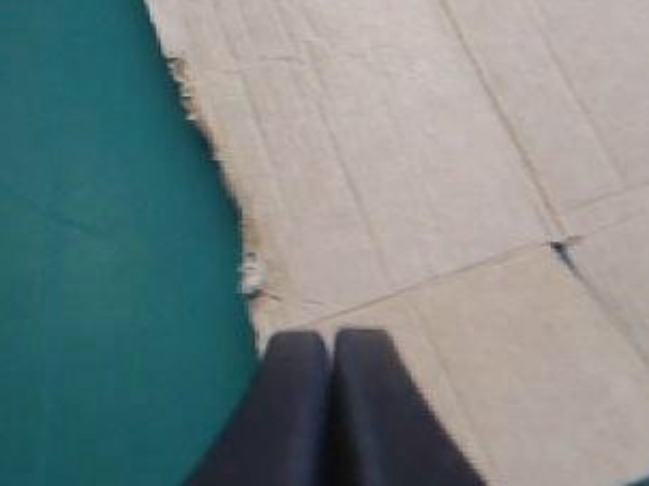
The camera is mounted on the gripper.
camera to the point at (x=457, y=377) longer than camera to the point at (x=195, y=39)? No.
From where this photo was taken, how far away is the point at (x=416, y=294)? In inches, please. 13 in.
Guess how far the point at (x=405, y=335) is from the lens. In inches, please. 12 in.
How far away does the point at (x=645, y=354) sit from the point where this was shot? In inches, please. 12 in.
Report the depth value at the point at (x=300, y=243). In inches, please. 13 in.
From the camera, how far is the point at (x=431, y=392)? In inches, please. 12 in.
